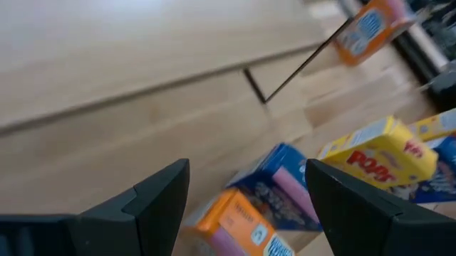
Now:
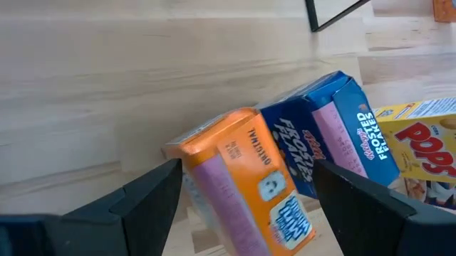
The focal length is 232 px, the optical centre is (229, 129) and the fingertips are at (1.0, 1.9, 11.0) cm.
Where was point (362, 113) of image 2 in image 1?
[302, 167]
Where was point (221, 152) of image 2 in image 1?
[222, 225]
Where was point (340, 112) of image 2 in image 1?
[289, 170]
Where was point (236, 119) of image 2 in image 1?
[224, 199]
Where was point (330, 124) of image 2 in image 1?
[286, 180]
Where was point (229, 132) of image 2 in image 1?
[223, 210]
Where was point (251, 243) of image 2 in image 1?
out of view
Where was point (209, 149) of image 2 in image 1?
[214, 225]
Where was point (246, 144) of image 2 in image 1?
[236, 214]
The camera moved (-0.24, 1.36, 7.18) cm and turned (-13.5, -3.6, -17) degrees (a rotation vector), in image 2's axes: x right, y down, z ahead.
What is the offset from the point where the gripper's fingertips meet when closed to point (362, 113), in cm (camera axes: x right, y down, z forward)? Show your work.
Match in image 1: (302, 167)
Lens distortion: small
Corrected for the turn = (302, 167) rotated by (13.5, 3.6, 17) degrees = (310, 135)
Shift in x = 310 - 362 = -52 px
Pixels from centre = 310 - 229 = 81 px
Depth = (focal length × move right - pixels from centre × move ahead) / shift = (232 × (-0.24) - 81 × 7.18) / (-52) = (-55.68 - 581.58) / (-52) = -637.26 / (-52) = 12.3 cm
Right of the camera = (x - centre x) × depth / focal length = (362 - 229) × 12.3 / 232 = 7.1 cm
Down from the camera = (y - centre y) × depth / focal length = (113 - 129) × 12.3 / 232 = -0.8 cm
From the fingertips = (right, down, depth) - fingertips = (7.1, -0.8, 12.3) - (1.0, 1.9, 11.0) = (6.1, -2.7, 1.3) cm
Between the fingers? no
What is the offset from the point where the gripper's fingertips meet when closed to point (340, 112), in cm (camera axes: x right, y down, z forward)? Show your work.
Match in image 1: (289, 170)
Lens distortion: small
Corrected for the turn = (289, 170) rotated by (13.5, 3.6, 17) degrees = (297, 134)
Shift in x = 297 - 340 = -43 px
Pixels from centre = 297 - 229 = 68 px
Depth = (focal length × move right - pixels from centre × move ahead) / shift = (232 × (-0.24) - 68 × 7.18) / (-43) = (-55.68 - 488.24) / (-43) = -543.92 / (-43) = 12.6 cm
Right of the camera = (x - centre x) × depth / focal length = (340 - 229) × 12.6 / 232 = 6.0 cm
Down from the camera = (y - centre y) × depth / focal length = (112 - 129) × 12.6 / 232 = -0.9 cm
From the fingertips = (right, down, depth) - fingertips = (6.0, -0.9, 12.6) - (1.0, 1.9, 11.0) = (5.0, -2.8, 1.6) cm
Between the fingers? no
